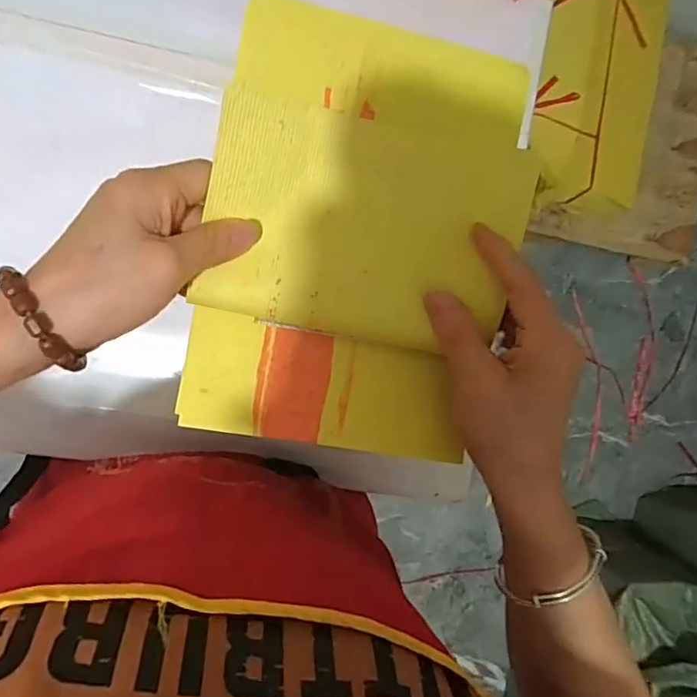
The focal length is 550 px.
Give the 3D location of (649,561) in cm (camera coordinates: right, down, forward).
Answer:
(76.2, 54.0, 144.1)

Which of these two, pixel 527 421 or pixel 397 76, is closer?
pixel 527 421

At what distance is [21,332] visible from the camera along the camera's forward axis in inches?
8.28

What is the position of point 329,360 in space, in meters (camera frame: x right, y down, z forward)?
(-0.011, 0.006, 0.303)

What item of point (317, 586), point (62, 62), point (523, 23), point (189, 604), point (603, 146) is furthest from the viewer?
point (603, 146)

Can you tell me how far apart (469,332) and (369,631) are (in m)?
0.140

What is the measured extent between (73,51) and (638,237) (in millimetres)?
1388

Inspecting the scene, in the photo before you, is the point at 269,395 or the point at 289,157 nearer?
the point at 289,157

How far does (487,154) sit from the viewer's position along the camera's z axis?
0.976 feet

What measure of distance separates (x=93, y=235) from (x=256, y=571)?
0.515 ft

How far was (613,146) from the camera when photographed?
1.267m

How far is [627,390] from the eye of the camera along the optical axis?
151.6cm

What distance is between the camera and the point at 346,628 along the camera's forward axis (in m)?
0.209

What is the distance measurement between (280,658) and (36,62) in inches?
17.25

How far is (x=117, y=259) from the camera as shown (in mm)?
224

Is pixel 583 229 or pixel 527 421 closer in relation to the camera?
pixel 527 421

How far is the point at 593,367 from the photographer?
149.7 centimetres

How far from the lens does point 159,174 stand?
0.241 m

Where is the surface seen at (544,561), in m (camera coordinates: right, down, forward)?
(0.098, 0.106, 0.283)

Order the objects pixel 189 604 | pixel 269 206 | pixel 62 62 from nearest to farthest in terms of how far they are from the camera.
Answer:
pixel 189 604 → pixel 269 206 → pixel 62 62

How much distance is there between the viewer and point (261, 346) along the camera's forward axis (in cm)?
29.5

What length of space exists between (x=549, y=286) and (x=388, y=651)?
4.585ft

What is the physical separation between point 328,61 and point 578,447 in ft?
4.804
